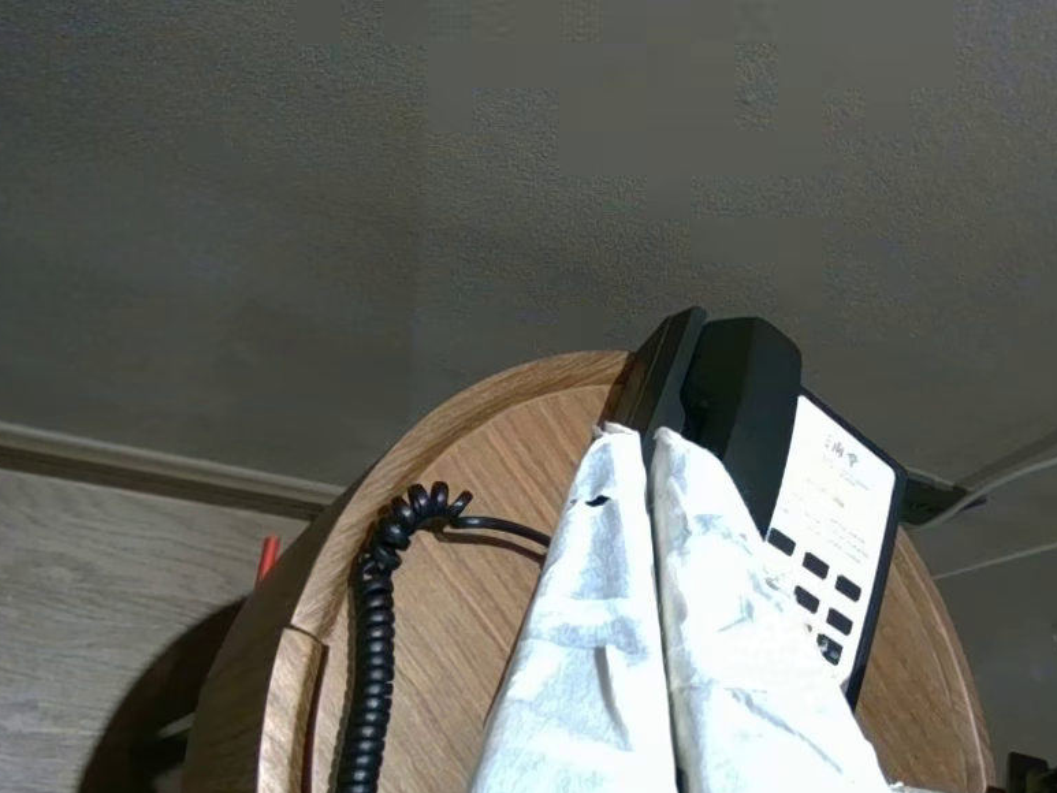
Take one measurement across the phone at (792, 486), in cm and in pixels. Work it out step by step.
True span ≈ 16.4 cm
Edge pixels: (658, 327), (882, 592)
Span in the image = √((882 − 658)² + (592 − 327)²) = 347 px
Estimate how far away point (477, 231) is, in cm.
51.2
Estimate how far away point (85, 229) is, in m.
0.503
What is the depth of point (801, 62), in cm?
40.0
